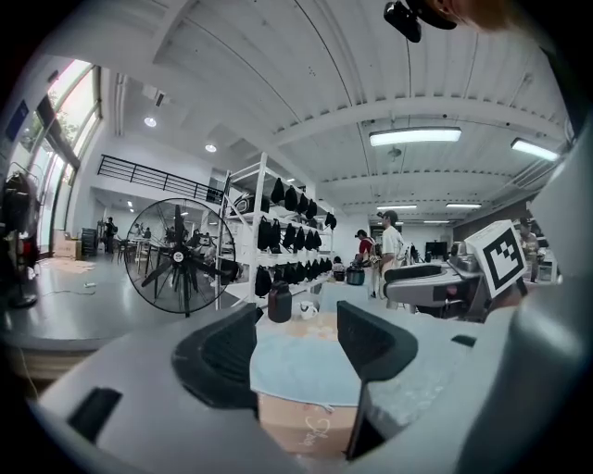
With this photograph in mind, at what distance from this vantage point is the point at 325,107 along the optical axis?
1.423 m

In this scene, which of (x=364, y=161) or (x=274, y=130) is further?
(x=364, y=161)

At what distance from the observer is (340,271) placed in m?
2.273

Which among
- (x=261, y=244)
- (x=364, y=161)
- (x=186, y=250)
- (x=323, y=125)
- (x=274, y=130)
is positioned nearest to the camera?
(x=186, y=250)

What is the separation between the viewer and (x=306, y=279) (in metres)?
1.857

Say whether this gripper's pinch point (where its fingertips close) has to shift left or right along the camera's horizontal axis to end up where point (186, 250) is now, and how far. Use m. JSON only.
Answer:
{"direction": "left", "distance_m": 0.783}

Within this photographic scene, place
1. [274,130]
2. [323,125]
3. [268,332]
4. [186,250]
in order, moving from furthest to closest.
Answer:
[274,130] > [323,125] > [186,250] > [268,332]

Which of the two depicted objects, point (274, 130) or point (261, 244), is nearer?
point (261, 244)

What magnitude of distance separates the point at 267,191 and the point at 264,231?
0.717m

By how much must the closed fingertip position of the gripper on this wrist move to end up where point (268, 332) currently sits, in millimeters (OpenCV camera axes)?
(-156, 435, 494)

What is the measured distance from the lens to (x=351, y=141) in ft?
6.630

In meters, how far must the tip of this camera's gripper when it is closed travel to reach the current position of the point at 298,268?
1.564

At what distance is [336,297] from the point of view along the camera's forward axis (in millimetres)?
1915

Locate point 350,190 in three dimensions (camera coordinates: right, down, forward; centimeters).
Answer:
(154.6, -130.9, 387.5)

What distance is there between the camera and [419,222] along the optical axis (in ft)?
15.184

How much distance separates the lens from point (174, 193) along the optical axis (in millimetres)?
4406

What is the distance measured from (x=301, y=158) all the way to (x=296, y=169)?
0.290m

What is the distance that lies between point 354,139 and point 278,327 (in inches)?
104.54

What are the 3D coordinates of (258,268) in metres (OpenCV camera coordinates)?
(-0.339, 0.292, 1.144)

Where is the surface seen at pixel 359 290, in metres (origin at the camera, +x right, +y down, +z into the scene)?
(0.843, 0.772, 1.775)

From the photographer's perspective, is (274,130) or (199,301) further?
(274,130)

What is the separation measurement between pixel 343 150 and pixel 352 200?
266.3 cm

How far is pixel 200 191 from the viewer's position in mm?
5244

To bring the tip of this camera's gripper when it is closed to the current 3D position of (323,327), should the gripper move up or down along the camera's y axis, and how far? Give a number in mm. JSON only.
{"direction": "down", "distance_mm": 458}

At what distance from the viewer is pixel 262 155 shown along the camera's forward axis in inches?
47.06

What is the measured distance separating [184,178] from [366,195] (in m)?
6.905

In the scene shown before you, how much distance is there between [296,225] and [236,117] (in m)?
1.633
